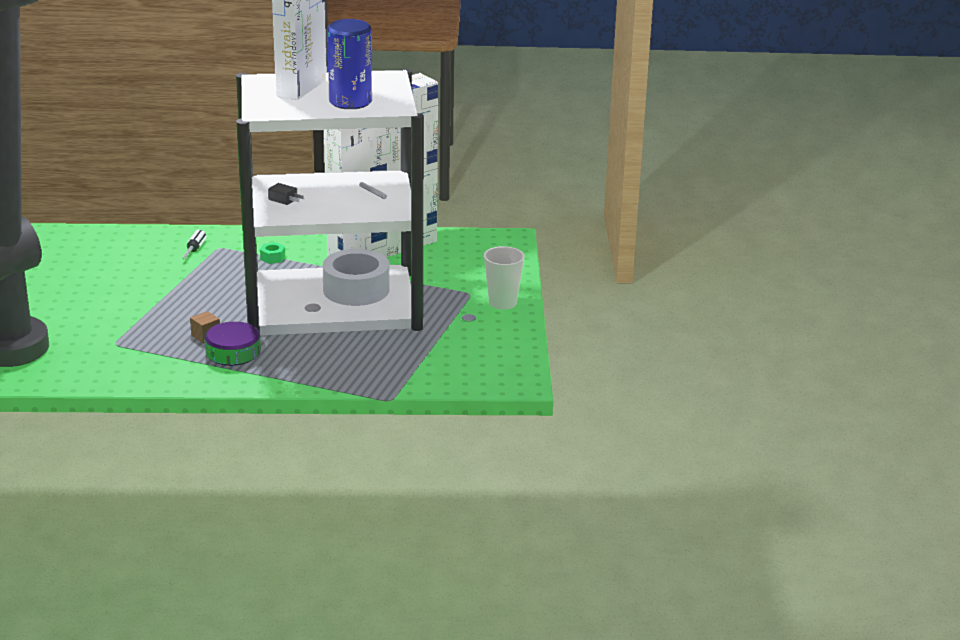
From the camera's point of view, which is nearer: the can at (x=349, y=63) or the nut?
Answer: the can
Could you tell me the width of the can at (x=349, y=63) (centimeters)? Roughly is fine. Say it as you would aloud.
Answer: six centimetres
Is the width of the roll of tape above 20 centimetres? True or false?
Answer: false
Please report the distance between the lens and the roll of tape. In centimeters, please. Roughly is fine. Say it as you would aloud.
Answer: two hundred sixty-nine centimetres
What is the real-world size of the can at (x=349, y=63) at its longest (centimeters)? Roughly is fine. Say it as you would aloud.
Answer: thirteen centimetres
The nut at (x=272, y=253) to the can at (x=349, y=63), how far (centimeters)? Roughly is fine. Say it as you would aloud.
Answer: forty-nine centimetres
